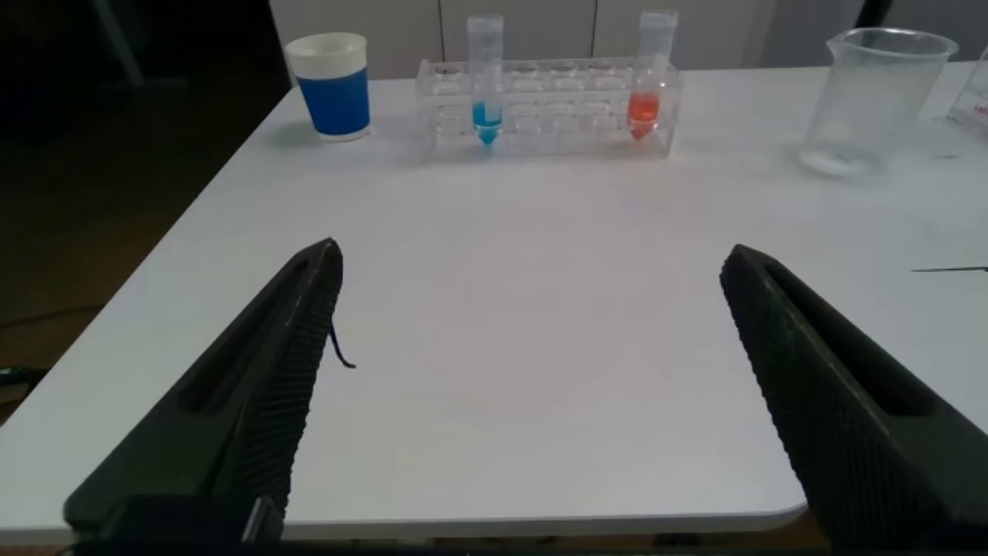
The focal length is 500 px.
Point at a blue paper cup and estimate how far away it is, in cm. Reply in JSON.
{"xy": [328, 56], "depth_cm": 46.0}
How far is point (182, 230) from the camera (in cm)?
40.9
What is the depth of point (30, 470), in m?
0.248
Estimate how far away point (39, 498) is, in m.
0.235
